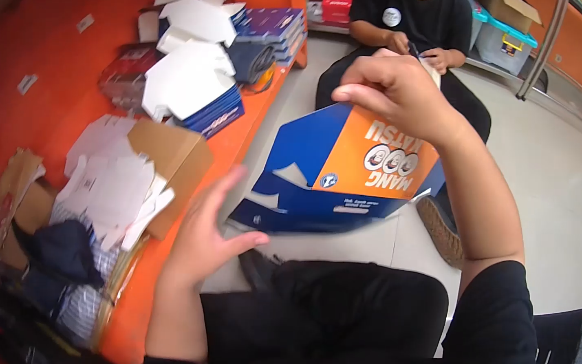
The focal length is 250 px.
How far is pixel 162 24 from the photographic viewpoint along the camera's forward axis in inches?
27.49

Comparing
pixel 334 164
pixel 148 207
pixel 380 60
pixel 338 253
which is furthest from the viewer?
pixel 338 253

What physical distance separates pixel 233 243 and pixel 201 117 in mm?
485

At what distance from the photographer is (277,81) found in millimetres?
820

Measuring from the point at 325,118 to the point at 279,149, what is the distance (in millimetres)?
51

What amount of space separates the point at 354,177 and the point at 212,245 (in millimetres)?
168

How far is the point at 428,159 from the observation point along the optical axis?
0.981 feet

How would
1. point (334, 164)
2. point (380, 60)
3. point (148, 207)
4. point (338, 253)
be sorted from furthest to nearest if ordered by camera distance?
point (338, 253), point (148, 207), point (334, 164), point (380, 60)

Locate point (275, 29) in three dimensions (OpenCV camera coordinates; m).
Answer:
(-0.049, -0.543, 0.777)

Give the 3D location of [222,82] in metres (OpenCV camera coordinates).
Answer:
(-0.203, -0.297, 0.695)

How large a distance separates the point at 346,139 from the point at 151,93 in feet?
2.001

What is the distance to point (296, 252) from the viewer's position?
0.715 metres

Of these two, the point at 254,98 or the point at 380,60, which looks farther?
the point at 254,98

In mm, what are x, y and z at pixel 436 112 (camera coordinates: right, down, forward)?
(123, -58, 181)

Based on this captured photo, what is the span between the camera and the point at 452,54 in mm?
747

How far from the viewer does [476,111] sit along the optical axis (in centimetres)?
77.7

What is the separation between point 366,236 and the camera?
72.5cm

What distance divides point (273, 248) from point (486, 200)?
0.607 m

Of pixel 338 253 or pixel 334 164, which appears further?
pixel 338 253

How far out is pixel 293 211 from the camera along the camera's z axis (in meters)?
0.321

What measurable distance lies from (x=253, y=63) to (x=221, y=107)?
19.5 centimetres

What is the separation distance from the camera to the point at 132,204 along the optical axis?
46.7 cm
